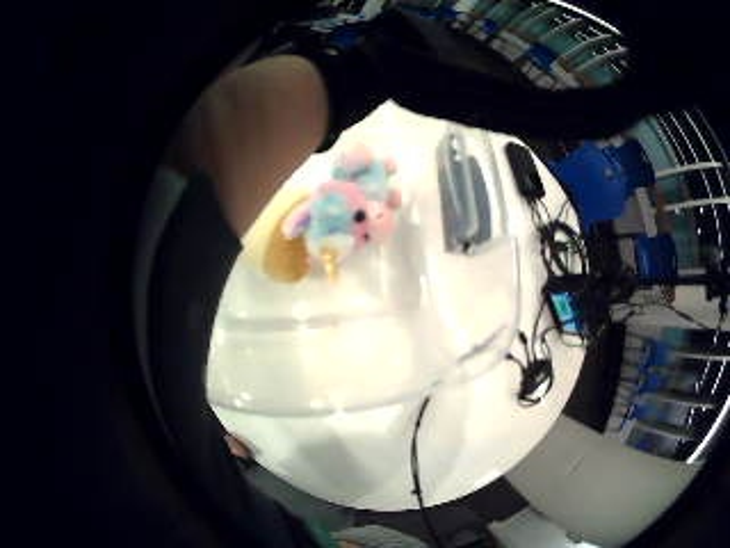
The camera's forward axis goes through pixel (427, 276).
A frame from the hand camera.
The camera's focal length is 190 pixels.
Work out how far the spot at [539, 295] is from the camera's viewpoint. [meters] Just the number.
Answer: 0.344
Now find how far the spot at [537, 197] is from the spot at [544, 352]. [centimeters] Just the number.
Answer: 34.8
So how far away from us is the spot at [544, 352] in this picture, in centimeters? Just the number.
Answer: 34.1
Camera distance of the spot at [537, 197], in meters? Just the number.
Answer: 0.352
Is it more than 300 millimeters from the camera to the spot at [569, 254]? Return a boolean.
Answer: true
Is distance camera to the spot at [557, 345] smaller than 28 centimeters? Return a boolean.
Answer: false
